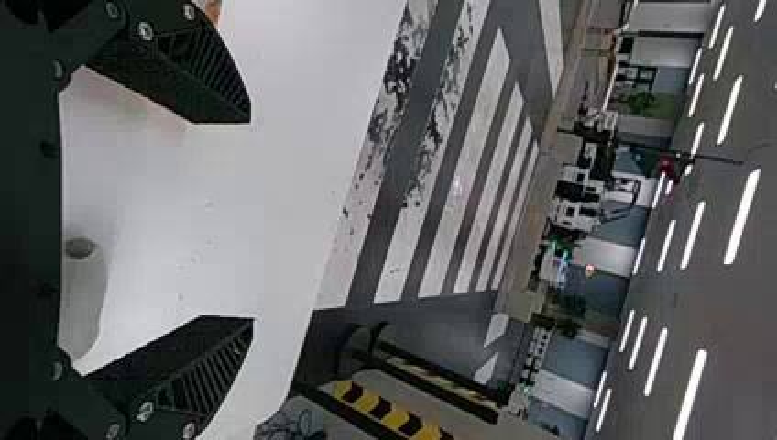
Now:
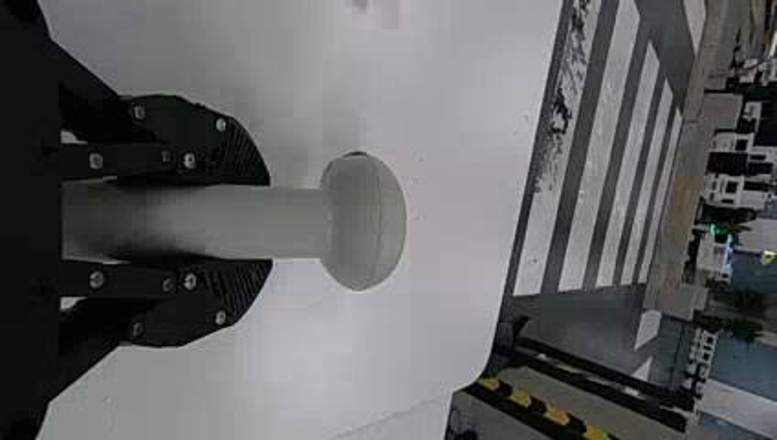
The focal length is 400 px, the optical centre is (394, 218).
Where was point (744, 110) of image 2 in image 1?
[584, 149]
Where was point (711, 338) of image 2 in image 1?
[546, 335]
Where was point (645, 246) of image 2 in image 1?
[500, 257]
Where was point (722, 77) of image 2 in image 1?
[571, 120]
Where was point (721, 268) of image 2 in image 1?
[556, 278]
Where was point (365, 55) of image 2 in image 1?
[144, 161]
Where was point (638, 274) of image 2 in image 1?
[492, 281]
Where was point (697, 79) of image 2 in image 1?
[552, 118]
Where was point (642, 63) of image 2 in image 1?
[509, 98]
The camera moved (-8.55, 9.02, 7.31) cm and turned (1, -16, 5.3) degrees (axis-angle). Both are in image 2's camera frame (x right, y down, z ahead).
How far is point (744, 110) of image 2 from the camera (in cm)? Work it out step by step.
In image 1: (584, 149)
Lens distortion: small
Without the rotation = (584, 149) rotated by (-1, 16, -5.3) degrees = (736, 117)
Disparity in x = 736 - 744 = -8 px, too small to triangulate
Estimated depth ~ 693.1 cm
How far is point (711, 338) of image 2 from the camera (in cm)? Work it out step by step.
In image 1: (546, 335)
Lens distortion: small
Without the rotation = (546, 335) rotated by (-1, 16, -5.3) degrees = (708, 341)
Disparity in x = 708 - 711 = -3 px, too small to triangulate
Estimated depth ~ 1083.6 cm
